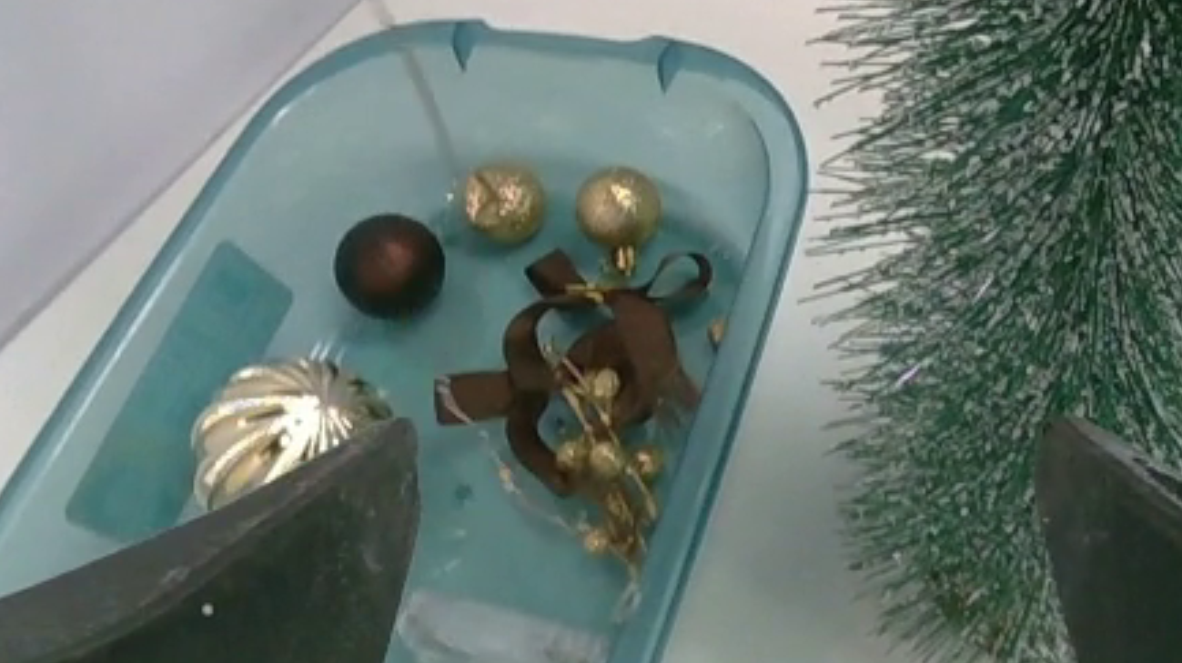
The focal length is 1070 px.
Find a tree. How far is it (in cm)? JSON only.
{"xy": [1150, 34], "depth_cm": 17.4}
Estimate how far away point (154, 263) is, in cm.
42.7
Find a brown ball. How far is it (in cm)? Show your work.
Position in the image: (391, 255)
Edge pixels: (334, 266), (443, 266)
Size in pixels = 443 - 334 = 109 px
Physical size ≈ 4.6 cm
Distance from the camera = focal length × physical size / size in pixels = 1070 × 4.6 / 109 = 45.2 cm
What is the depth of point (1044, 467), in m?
0.144
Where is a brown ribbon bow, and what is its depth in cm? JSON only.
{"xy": [629, 347], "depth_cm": 43.7}
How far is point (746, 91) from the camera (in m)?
0.425
